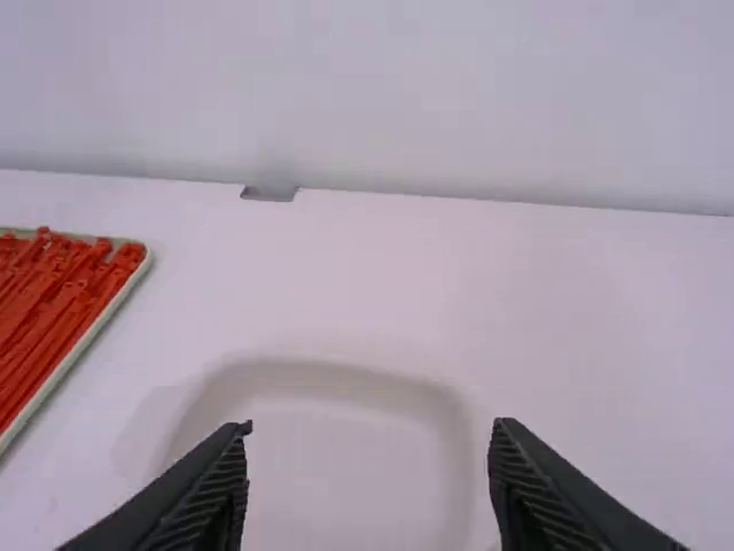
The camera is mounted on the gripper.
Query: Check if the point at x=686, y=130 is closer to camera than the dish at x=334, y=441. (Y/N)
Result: N
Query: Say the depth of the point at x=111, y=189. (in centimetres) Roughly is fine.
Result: Looks like 55 centimetres.
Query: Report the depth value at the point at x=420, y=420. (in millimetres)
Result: Depth: 308 millimetres.
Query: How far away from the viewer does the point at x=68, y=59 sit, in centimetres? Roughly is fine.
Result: The camera is 51 centimetres from the point at x=68, y=59.
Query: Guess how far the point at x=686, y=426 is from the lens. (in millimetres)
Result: I'd say 307 millimetres.
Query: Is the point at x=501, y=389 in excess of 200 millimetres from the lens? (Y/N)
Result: Y
